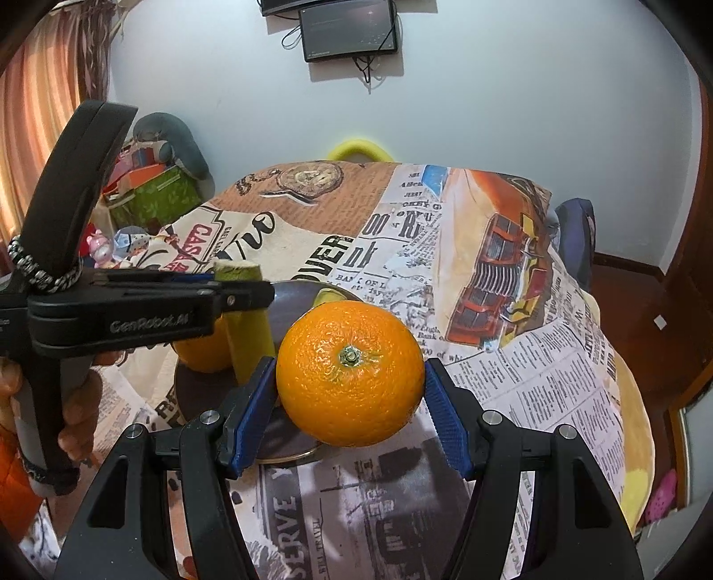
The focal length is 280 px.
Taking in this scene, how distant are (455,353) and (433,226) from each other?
21.4cm

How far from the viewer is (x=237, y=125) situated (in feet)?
3.791

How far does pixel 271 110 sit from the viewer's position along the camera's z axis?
1084 millimetres

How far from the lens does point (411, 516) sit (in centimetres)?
13.5

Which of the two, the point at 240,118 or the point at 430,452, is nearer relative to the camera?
the point at 430,452

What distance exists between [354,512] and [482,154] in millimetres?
1311

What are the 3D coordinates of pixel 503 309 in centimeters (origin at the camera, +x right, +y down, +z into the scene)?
(16.2, 1.5, 25.6)

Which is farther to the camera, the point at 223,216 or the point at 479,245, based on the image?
the point at 223,216

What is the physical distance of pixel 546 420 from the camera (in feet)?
0.537

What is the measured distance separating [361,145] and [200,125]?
93.6 cm

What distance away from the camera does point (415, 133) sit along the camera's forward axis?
1038mm

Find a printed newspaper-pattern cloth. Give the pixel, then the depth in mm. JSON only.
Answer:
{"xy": [512, 356], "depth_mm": 215}

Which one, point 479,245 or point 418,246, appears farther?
point 418,246

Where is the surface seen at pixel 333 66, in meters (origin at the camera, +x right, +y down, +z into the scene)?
(-0.067, -0.997, 0.895)

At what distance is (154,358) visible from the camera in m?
0.248

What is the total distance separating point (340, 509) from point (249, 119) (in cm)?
151.3

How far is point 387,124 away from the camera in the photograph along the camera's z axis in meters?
1.041

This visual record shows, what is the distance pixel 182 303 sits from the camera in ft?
0.291
